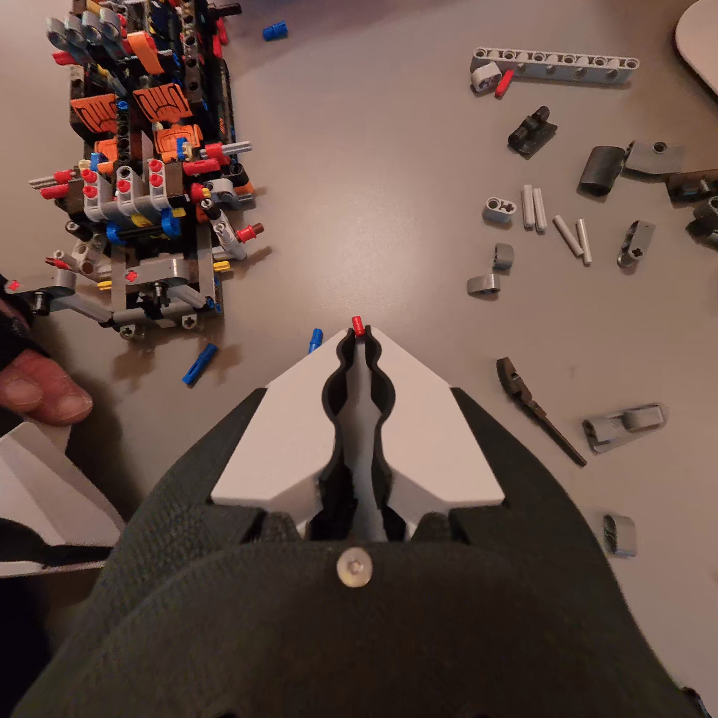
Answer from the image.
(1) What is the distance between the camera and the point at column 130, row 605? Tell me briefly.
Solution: Its depth is about 1.9 inches.
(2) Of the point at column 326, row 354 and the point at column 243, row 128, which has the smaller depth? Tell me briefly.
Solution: The nearer one is the point at column 326, row 354.
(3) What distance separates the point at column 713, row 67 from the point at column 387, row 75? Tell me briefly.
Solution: Close to 7.0 inches.
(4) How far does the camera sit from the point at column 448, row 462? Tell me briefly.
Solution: 2.8 inches from the camera.
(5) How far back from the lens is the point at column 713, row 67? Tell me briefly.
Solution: Estimated at 6.4 inches.
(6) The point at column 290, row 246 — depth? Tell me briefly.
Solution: It's roughly 6.7 inches from the lens.
